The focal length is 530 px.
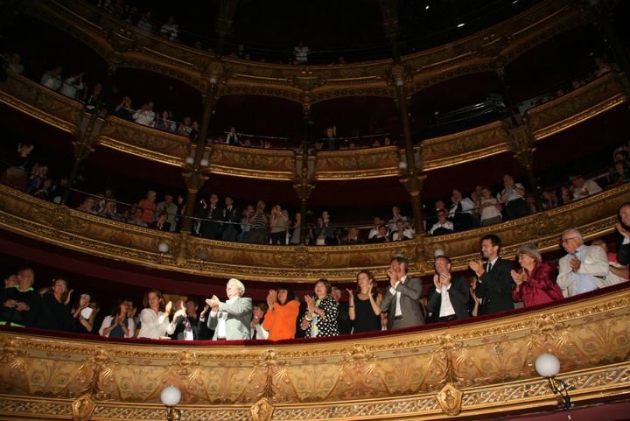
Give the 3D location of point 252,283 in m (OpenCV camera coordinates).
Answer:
(-1.63, 1.89, 13.91)

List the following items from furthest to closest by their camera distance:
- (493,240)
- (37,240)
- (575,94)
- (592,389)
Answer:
(575,94) → (37,240) → (493,240) → (592,389)

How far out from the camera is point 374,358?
6.39 meters

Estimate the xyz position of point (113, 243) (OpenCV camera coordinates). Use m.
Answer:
(-5.00, 0.82, 13.25)

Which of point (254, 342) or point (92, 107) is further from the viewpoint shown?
point (92, 107)

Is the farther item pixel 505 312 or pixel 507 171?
pixel 507 171

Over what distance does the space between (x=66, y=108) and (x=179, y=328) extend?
30.4ft

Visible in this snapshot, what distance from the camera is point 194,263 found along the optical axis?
13.6 meters

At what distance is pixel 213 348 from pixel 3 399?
2.50m

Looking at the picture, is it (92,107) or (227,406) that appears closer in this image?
(227,406)

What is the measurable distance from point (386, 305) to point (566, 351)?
2.15 m

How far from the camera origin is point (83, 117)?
590 inches

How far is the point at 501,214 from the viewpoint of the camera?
13.9m

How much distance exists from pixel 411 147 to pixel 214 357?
10.7 metres

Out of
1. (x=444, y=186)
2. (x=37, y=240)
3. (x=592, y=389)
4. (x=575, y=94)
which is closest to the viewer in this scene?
(x=592, y=389)

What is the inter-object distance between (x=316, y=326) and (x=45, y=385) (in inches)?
136

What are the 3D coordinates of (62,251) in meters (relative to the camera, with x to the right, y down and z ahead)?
(-5.88, 0.96, 12.45)

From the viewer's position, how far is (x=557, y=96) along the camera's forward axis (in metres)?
14.8

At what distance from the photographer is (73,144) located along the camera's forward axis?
48.0ft

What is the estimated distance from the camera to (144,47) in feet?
54.5

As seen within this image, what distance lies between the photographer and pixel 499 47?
16234mm

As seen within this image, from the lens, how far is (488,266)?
20.9 feet

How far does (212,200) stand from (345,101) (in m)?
6.46
